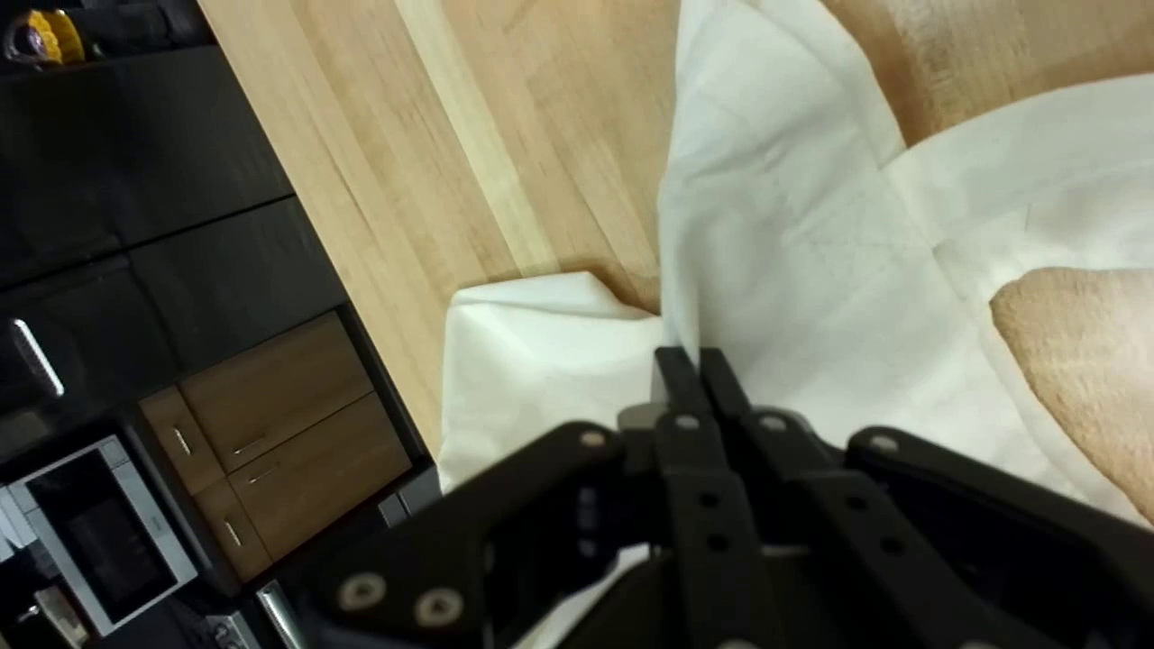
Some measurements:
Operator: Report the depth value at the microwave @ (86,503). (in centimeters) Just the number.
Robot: 208.4
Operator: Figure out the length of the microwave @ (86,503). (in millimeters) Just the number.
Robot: 550
